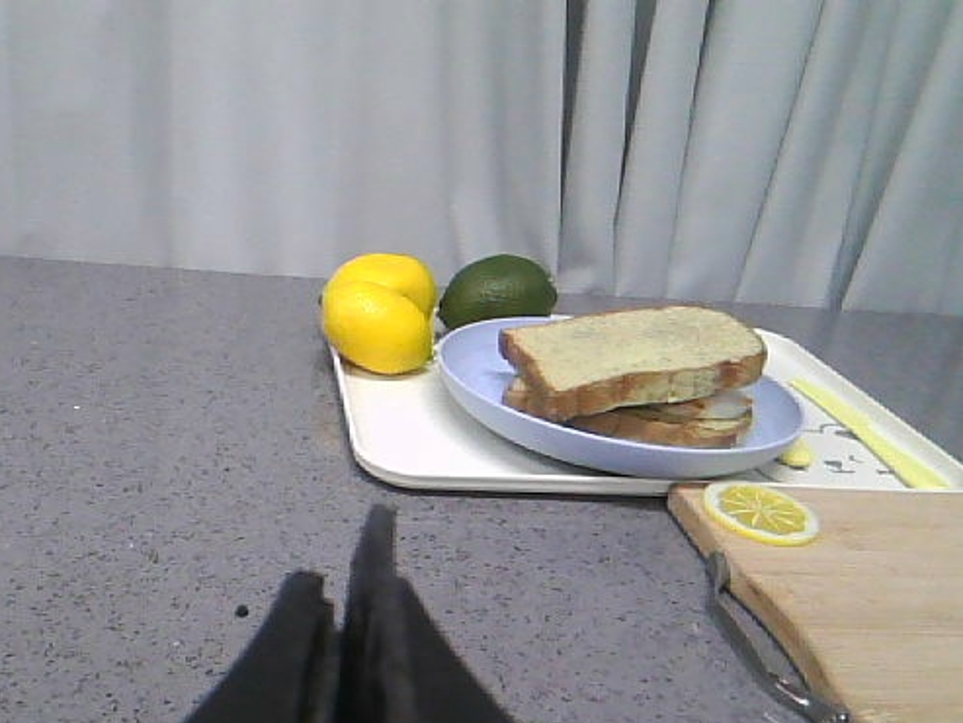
Query: On the horizontal interval spanning the centers of the plain brown-crusted bread slice at (596, 362) and the yellow lemon at (376, 327), which end, left or right, is the yellow lemon at (376, 327) at?
Result: left
Query: A hand sweeping in sideways from the left side of the frame would come level with which one first, the yellow lemon at (376, 327) or the plain brown-crusted bread slice at (596, 362)?
Result: the yellow lemon
